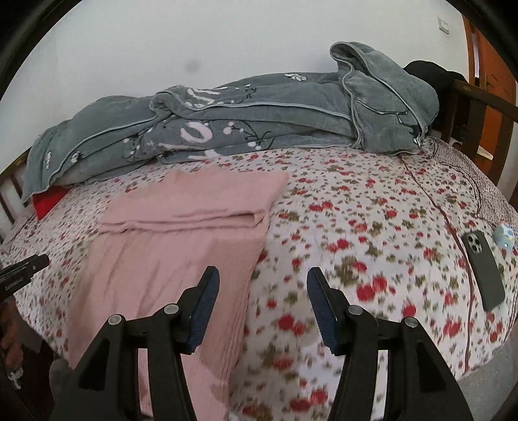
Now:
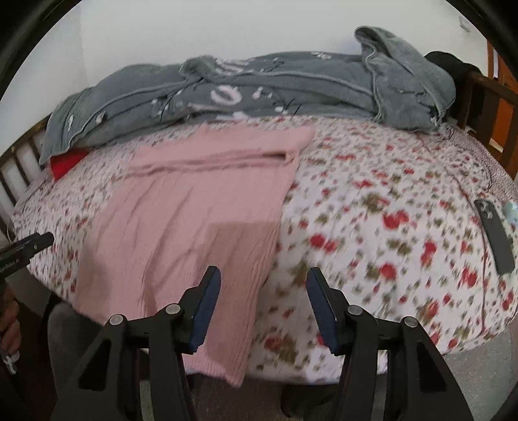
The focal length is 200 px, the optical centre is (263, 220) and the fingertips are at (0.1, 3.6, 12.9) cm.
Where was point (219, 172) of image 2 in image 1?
[188, 236]
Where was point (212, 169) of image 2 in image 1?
[181, 232]
